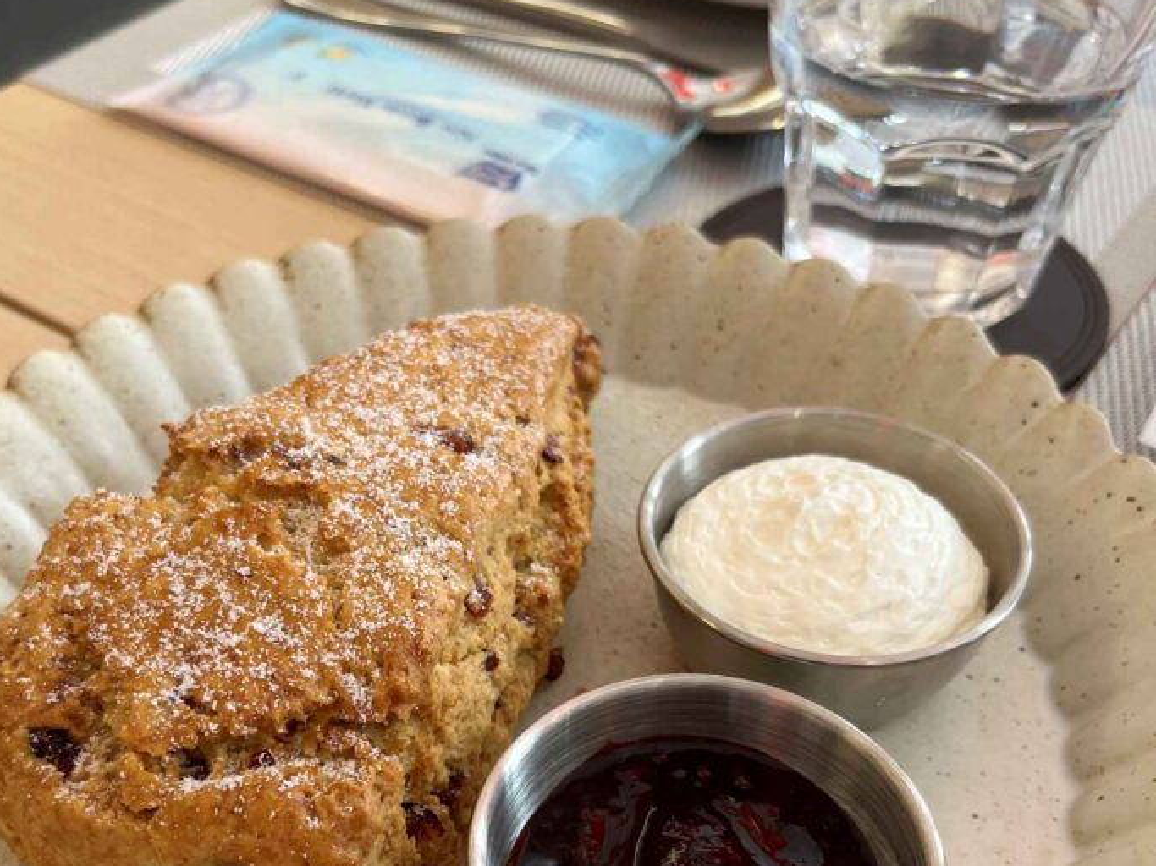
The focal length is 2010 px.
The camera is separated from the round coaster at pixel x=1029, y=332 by 40.1cm.
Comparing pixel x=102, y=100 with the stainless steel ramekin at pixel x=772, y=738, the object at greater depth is pixel x=102, y=100.
